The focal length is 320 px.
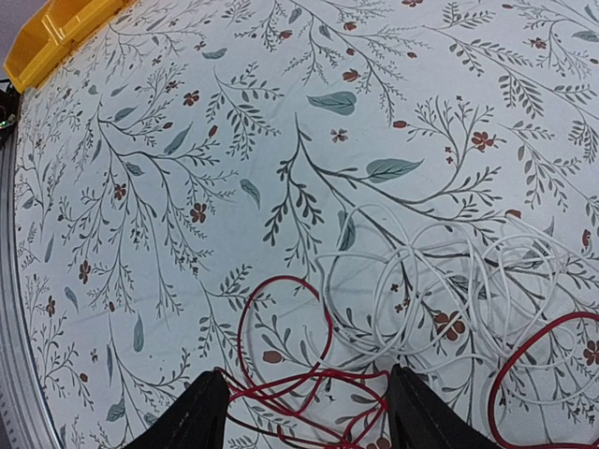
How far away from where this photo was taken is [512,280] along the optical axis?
13.8 cm

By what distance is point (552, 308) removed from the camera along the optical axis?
0.126m

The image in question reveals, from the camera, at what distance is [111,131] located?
0.261 meters

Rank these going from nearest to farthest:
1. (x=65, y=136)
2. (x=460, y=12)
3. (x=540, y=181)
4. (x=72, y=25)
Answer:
(x=540, y=181)
(x=460, y=12)
(x=65, y=136)
(x=72, y=25)

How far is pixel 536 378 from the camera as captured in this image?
0.389ft

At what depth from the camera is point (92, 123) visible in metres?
0.279

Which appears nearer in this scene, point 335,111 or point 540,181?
point 540,181

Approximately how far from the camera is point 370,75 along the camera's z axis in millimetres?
196

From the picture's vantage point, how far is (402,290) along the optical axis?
0.153 meters

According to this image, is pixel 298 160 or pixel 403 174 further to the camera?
pixel 298 160

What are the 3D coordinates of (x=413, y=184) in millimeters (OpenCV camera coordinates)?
(62, -21, 168)

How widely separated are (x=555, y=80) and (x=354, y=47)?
15.0 centimetres

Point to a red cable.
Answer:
(282, 278)

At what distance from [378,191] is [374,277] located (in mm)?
47

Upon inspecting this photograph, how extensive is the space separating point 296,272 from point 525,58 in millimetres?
217

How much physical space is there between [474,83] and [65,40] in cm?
54.4

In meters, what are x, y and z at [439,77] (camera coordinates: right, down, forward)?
(0.091, -0.096, 0.182)

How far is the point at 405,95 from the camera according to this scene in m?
0.185
